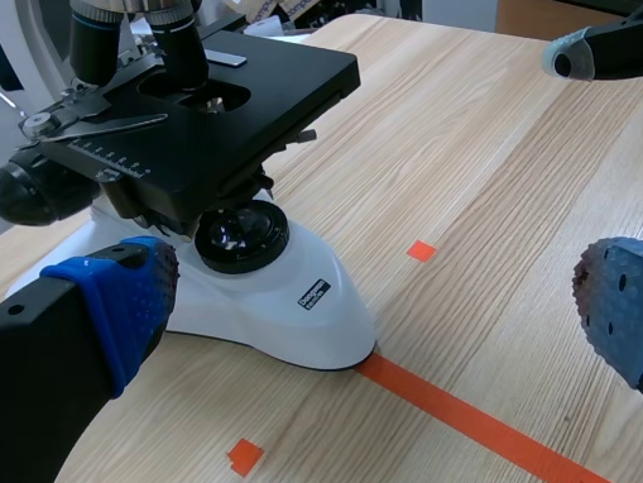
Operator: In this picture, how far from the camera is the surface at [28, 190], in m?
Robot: Maybe 0.326 m.
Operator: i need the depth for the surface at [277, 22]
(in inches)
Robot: It's roughly 75.1 in from the lens.
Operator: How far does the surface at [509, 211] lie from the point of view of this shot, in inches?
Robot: Depth: 17.3 in.
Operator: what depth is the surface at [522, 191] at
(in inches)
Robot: Somewhere near 17.9 in.
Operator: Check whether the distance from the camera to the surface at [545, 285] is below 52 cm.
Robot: yes
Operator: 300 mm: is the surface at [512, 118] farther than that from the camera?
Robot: yes
